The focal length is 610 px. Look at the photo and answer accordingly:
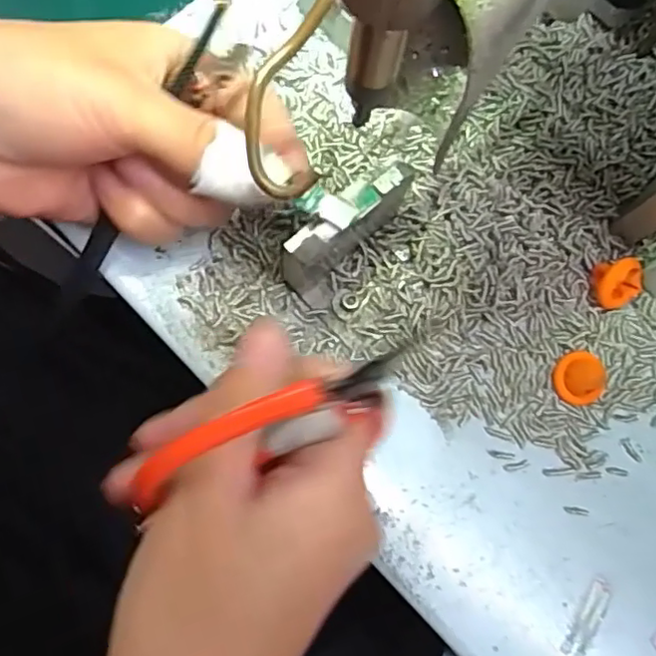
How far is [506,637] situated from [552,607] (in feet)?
0.064

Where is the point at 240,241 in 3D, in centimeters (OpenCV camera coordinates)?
(-3.3, -3.3, 23.4)

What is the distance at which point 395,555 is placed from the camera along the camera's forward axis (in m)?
0.214

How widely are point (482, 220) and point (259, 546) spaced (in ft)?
0.489

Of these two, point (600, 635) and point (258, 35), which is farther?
point (258, 35)

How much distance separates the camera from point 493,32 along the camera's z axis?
0.132 meters

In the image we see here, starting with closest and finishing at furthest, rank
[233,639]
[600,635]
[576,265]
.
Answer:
[233,639]
[600,635]
[576,265]

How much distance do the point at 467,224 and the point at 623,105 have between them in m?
0.091

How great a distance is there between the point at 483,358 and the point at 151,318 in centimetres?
12.5

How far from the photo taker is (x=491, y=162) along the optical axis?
0.802 ft

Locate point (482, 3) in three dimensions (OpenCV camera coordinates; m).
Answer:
(0.032, -0.068, 0.128)

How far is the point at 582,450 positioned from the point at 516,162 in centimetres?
11.5

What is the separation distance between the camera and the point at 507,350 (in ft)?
0.761

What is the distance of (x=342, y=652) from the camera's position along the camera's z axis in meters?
0.428

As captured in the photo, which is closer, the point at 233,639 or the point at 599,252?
the point at 233,639

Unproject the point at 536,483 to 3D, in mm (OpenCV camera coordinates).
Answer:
(76, 57, 223)

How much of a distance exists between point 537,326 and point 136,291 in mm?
154

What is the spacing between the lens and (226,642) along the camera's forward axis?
0.149 metres

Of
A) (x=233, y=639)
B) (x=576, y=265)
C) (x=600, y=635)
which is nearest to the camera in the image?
(x=233, y=639)

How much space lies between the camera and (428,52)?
0.161 metres

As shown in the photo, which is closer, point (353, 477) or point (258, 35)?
point (353, 477)

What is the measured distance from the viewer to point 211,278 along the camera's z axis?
229 millimetres

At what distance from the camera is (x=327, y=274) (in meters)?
0.230
